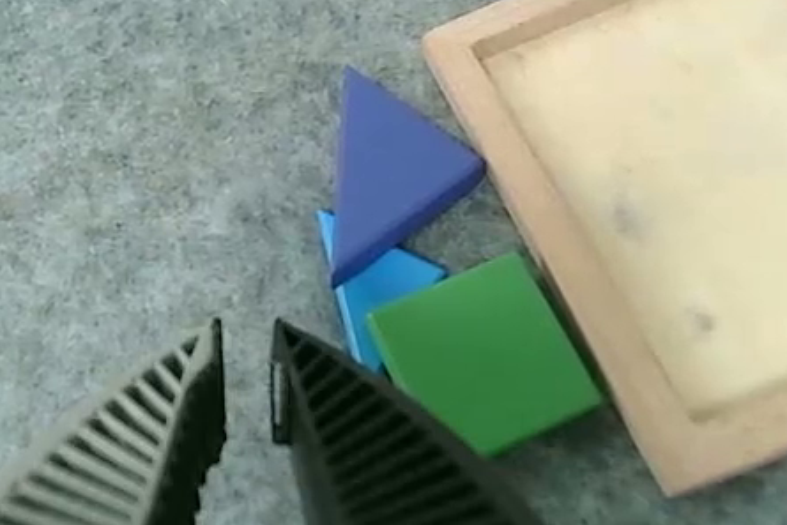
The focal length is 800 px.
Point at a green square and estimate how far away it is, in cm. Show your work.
Pixel: (485, 349)
Opposite edges: (443, 280), (524, 441)
Apparent size = √((524 - 443)² + (441 - 280)²) = 180 px
Real size ≈ 3.6 cm
Distance from the camera = focal length · real size / apparent size = 800 · 3.6 / 180 = 16.0 cm
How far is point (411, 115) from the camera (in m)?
0.198
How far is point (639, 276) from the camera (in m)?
0.172
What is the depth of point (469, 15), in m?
0.214
